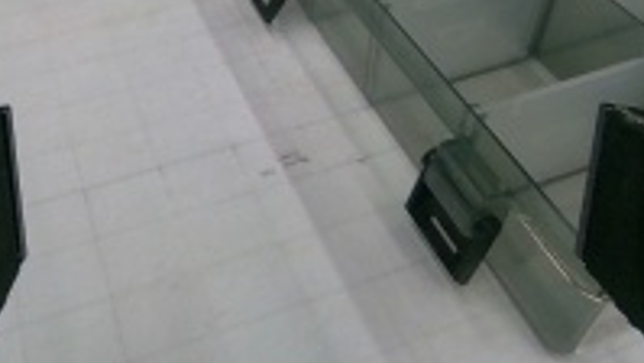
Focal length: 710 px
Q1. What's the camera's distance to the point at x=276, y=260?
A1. Estimated at 195 millimetres.

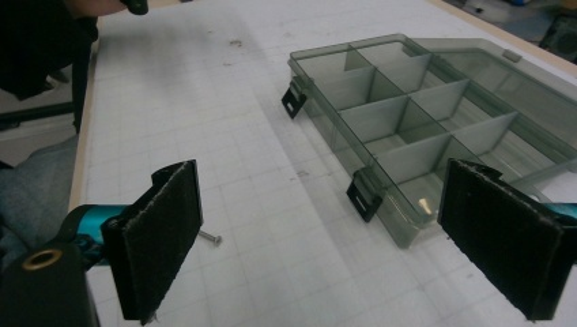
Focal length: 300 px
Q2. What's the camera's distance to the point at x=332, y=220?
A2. Estimated at 203 millimetres.

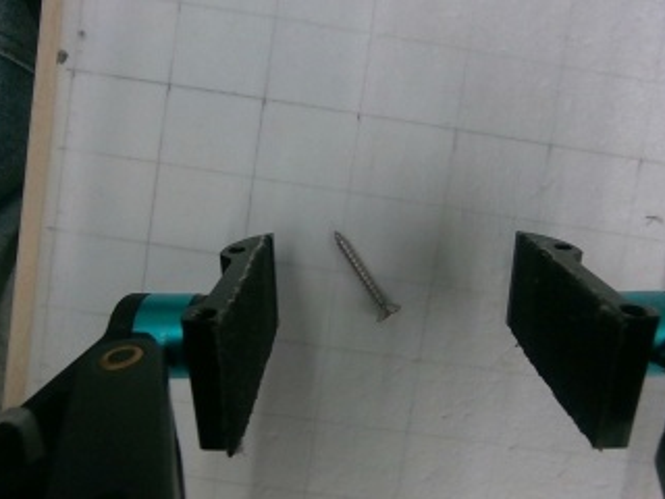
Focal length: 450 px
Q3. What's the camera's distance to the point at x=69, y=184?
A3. Estimated at 114 millimetres.

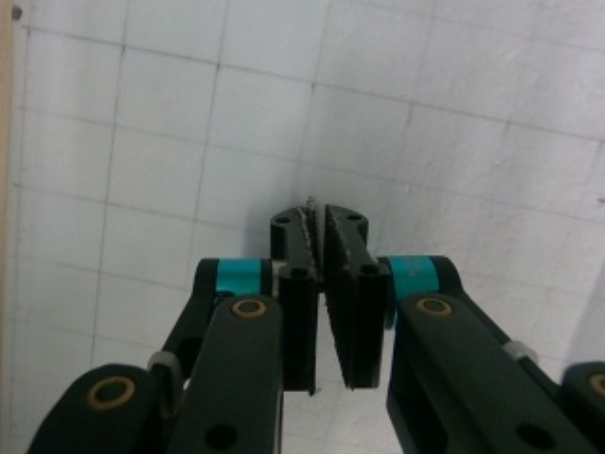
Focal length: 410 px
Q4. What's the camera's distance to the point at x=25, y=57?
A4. Estimated at 96 millimetres.

